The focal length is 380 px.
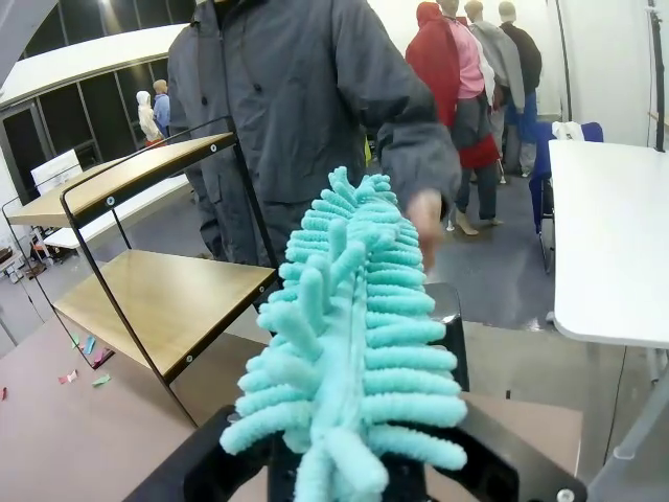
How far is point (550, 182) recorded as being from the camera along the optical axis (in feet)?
5.857

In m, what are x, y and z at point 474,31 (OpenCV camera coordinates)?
(1.092, -1.787, 2.428)

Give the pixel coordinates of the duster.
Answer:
[349,346]

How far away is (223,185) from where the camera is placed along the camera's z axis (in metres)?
0.672

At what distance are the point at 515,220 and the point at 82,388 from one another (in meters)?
2.649

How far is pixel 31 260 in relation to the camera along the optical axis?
15.020 feet

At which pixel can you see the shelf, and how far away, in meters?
[156,272], 0.546 meters

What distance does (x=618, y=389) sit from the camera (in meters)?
1.145

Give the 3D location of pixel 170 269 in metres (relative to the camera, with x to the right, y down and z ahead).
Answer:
(-0.253, 0.014, 0.547)

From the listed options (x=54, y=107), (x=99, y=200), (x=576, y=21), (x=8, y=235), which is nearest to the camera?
(x=99, y=200)

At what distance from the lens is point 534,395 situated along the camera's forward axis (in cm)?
126.1

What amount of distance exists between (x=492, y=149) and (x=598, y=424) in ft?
5.403

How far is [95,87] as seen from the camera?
5345mm

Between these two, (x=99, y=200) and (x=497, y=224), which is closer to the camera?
(x=99, y=200)

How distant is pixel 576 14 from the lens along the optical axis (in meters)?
2.232

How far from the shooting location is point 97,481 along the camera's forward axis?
1.291ft

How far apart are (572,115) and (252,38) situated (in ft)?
10.984

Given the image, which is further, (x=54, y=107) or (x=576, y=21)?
(x=54, y=107)

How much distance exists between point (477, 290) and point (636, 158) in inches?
43.41
